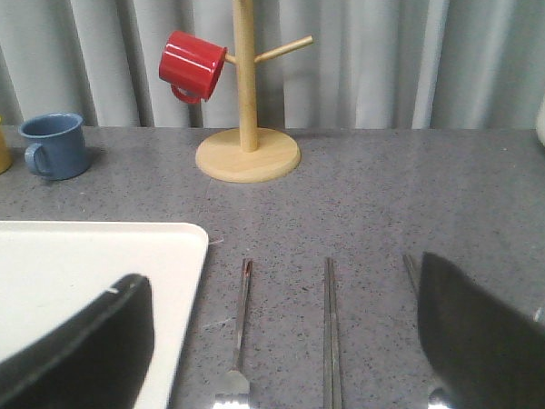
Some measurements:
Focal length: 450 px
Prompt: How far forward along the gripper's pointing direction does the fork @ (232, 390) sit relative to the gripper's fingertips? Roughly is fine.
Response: 16 cm ahead.

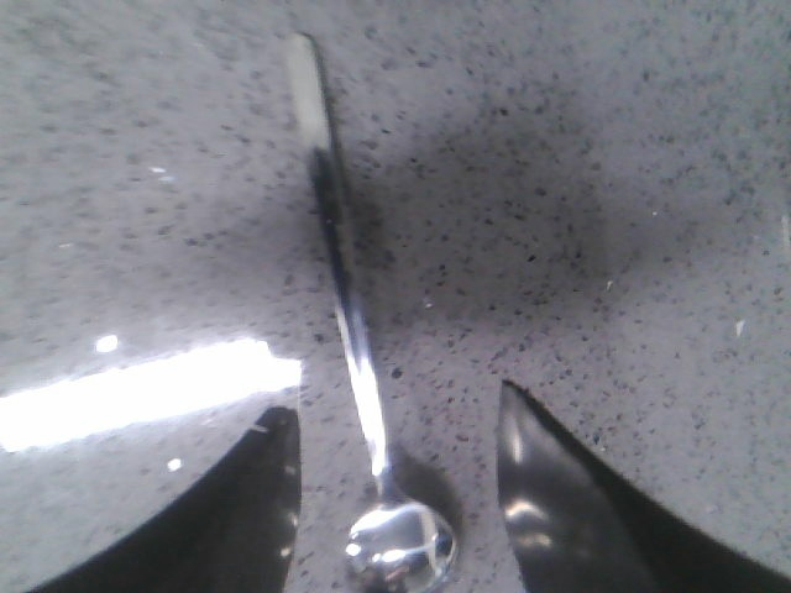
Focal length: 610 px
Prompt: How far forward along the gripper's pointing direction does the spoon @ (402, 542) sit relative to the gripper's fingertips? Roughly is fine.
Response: 6 cm ahead.

